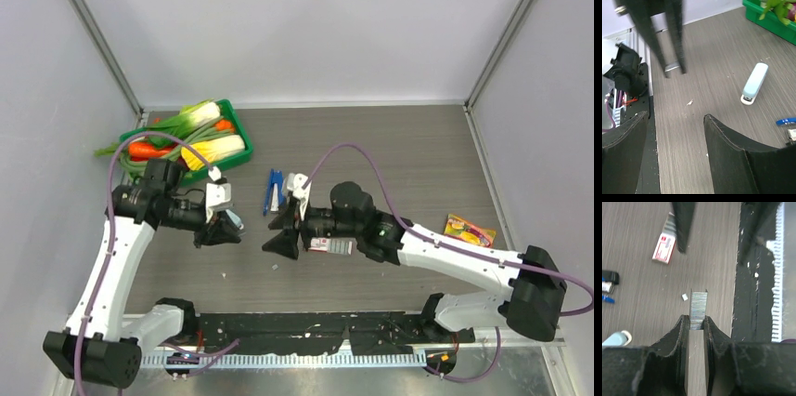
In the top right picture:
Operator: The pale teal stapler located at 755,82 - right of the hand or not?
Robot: yes
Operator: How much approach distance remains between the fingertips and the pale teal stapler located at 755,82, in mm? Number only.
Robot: 165
